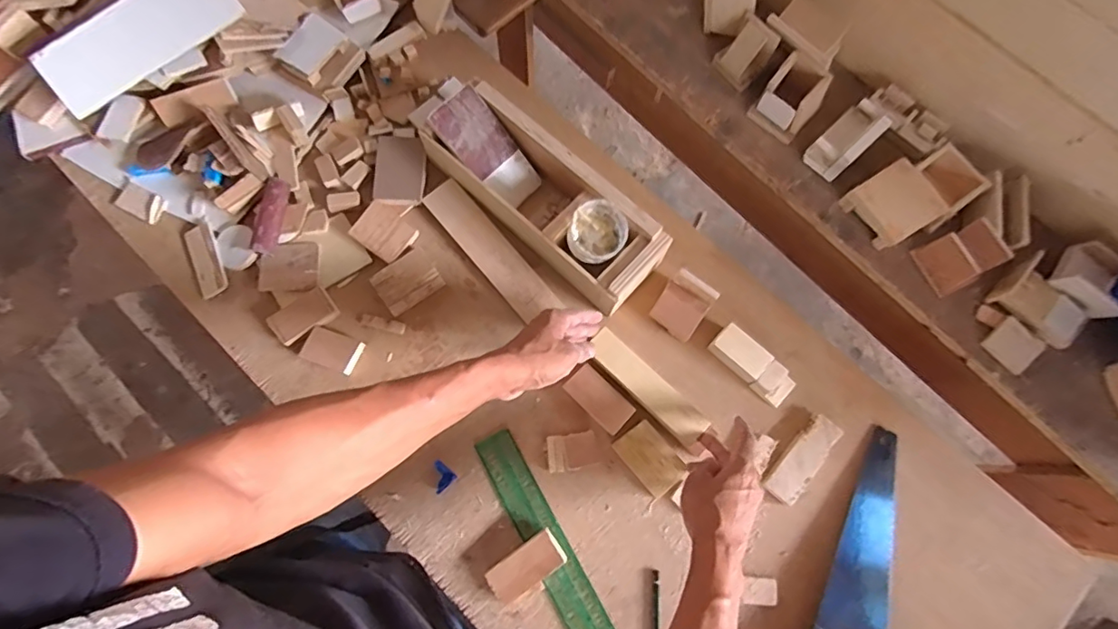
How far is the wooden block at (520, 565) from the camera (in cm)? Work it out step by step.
Opposite edges: (493, 592), (558, 542)
Actual size: about 9.1 cm
Apparent size = sqrt((558 - 493)^2 + (592 - 542)^2) = 82 px
Focal length: about 530 px
Distance from the camera = focal length * actual size / apparent size = 530 * 9.1 / 82 = 58.8 cm
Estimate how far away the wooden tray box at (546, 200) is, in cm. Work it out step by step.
Opposite edges: (437, 104), (640, 284)
Actual size: about 33.4 cm
Apparent size = sqrt((640 - 437)^2 + (284 - 104)^2) = 271 px
Distance from the camera = focal length * actual size / apparent size = 530 * 33.4 / 271 = 65.3 cm
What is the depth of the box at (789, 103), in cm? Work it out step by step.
Opposite edges: (810, 60), (761, 126)
Actual size: about 10.7 cm
Apparent size = sqrt((810 - 761)^2 + (126 - 60)^2) = 82 px
Distance from the camera = focal length * actual size / apparent size = 530 * 10.7 / 82 = 69.2 cm
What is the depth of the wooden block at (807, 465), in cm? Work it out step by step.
Opposite edges: (832, 421), (773, 497)
Actual size: about 11.2 cm
Apparent size = sqrt((832 - 773)^2 + (497 - 421)^2) = 96 px
Distance from the camera = focal length * actual size / apparent size = 530 * 11.2 / 96 = 61.8 cm
